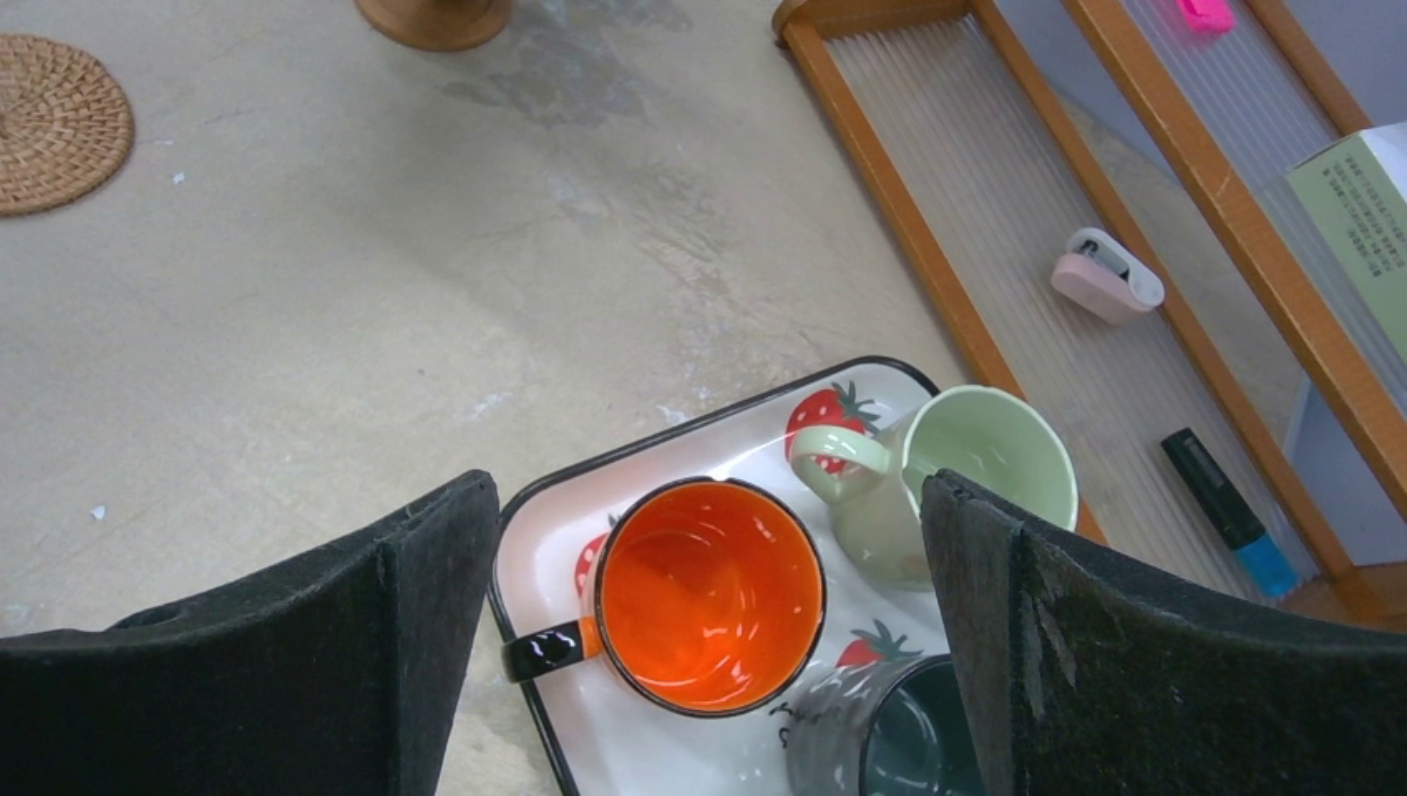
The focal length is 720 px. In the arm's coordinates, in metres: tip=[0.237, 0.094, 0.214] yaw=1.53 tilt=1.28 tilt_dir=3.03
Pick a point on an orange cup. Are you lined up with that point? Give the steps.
Orange cup: at (705, 581)
Where the gripper would land if lowered vertically: (603, 596)
Error right in the image ≈ 0.048 m
Error up in the image ≈ 0.008 m
Image right, in the arm's axes = (cos(yaw), sin(yaw)) = (cos(1.53), sin(1.53)) = (0.041, 0.999)
Image up, in the arm's axes = (-sin(yaw), cos(yaw)) = (-0.999, 0.041)
Move = error right × image right + error up × image up = 0.048 × (0.041, 0.999) + 0.008 × (-0.999, 0.041) = (-0.006, 0.048) m
Goal = tip + move = (0.237, 0.094) + (-0.006, 0.048) = (0.231, 0.142) m
Distance to move = √((-0.006)² + 0.048²) = 0.048 m
Lined up (within 0.02 m)? 0.048 ≥ 0.02, so no
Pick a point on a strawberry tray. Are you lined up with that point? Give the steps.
Strawberry tray: at (628, 747)
Where the gripper would land if lowered vertically: (603, 596)
Error right in the image ≈ 0.016 m
Error up in the image ≈ -0.063 m
Image right, in the arm's axes = (cos(yaw), sin(yaw)) = (cos(1.53), sin(1.53)) = (0.041, 0.999)
Image up, in the arm's axes = (-sin(yaw), cos(yaw)) = (-0.999, 0.041)
Move = error right × image right + error up × image up = 0.016 × (0.041, 0.999) + (-0.063) × (-0.999, 0.041) = (0.064, 0.013) m
Goal = tip + move = (0.237, 0.094) + (0.064, 0.013) = (0.301, 0.107) m
Distance to move = √(0.064² + 0.013²) = 0.065 m
Lined up (within 0.02 m)? 0.065 ≥ 0.02, so no
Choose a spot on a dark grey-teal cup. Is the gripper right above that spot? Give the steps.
Dark grey-teal cup: at (901, 750)
Where the gripper would land if lowered vertically: (603, 596)
Error right in the image ≈ 0.150 m
Error up in the image ≈ -0.067 m
Image right, in the arm's axes = (cos(yaw), sin(yaw)) = (cos(1.53), sin(1.53)) = (0.041, 0.999)
Image up, in the arm's axes = (-sin(yaw), cos(yaw)) = (-0.999, 0.041)
Move = error right × image right + error up × image up = 0.150 × (0.041, 0.999) + (-0.067) × (-0.999, 0.041) = (0.073, 0.147) m
Goal = tip + move = (0.237, 0.094) + (0.073, 0.147) = (0.310, 0.241) m
Distance to move = √(0.073² + 0.147²) = 0.164 m
Lined up (within 0.02 m)? 0.164 ≥ 0.02, so no
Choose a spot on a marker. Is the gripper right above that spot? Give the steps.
Marker: at (1228, 513)
Where the gripper would land if lowered vertically: (603, 596)
Error right in the image ≈ 0.360 m
Error up in the image ≈ 0.057 m
Image right, in the arm's axes = (cos(yaw), sin(yaw)) = (cos(1.53), sin(1.53)) = (0.041, 0.999)
Image up, in the arm's axes = (-sin(yaw), cos(yaw)) = (-0.999, 0.041)
Move = error right × image right + error up × image up = 0.360 × (0.041, 0.999) + 0.057 × (-0.999, 0.041) = (-0.042, 0.362) m
Goal = tip + move = (0.237, 0.094) + (-0.042, 0.362) = (0.195, 0.456) m
Distance to move = √((-0.042)² + 0.362²) = 0.364 m
Lined up (within 0.02 m)? 0.364 ≥ 0.02, so no
